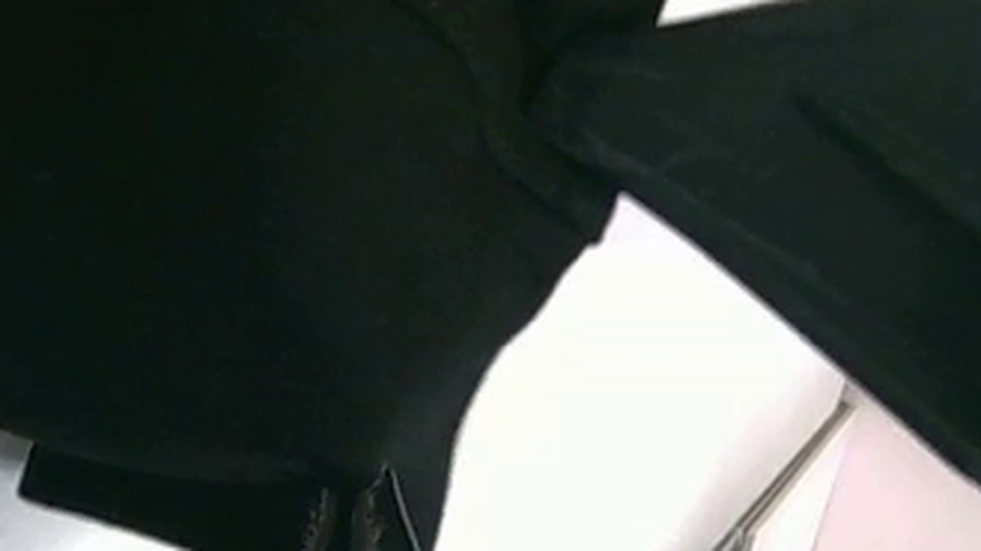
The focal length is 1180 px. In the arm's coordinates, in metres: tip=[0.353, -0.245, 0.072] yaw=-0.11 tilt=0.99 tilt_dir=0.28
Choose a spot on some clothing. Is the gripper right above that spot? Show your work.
Clothing: at (37, 19)
Where the gripper would land: (253, 431)
Gap right in the image ≈ -0.010 m
Gap up in the image ≈ 0.054 m
Image right, in the arm's axes = (cos(yaw), sin(yaw)) = (cos(-0.11), sin(-0.11)) = (0.994, -0.110)
Image up, in the arm's axes = (-sin(yaw), cos(yaw)) = (0.110, 0.994)
Move = gap right · image right + gap up · image up = -0.010 · (0.994, -0.110) + 0.054 · (0.110, 0.994) = (-0.004, 0.055) m
Target = tip + move = (0.353, -0.245) + (-0.004, 0.055) = (0.349, -0.190) m
Length of the move = √((-0.004)² + 0.055²) = 0.055 m
Lined up (within 0.02 m)? 0.055 ≥ 0.02, so no
